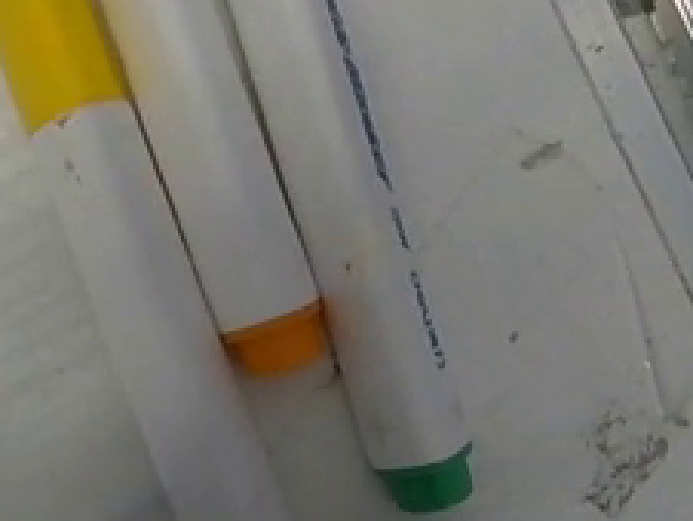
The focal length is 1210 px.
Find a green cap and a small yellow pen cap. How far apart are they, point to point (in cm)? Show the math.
Green cap: at (424, 488), depth ≈ 15.3 cm
Small yellow pen cap: at (38, 7), depth ≈ 13.8 cm
Difference in the image plane ≈ 7.2 cm
Depth difference = 15.3 - 13.8 = 1.5 cm
Total distance = √(difference in the image plane² + depth difference²) = √(7.2² + 1.5²) = 7.4 cm
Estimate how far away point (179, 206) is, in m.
0.15
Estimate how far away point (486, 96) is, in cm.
15.6
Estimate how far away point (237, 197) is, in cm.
14.9
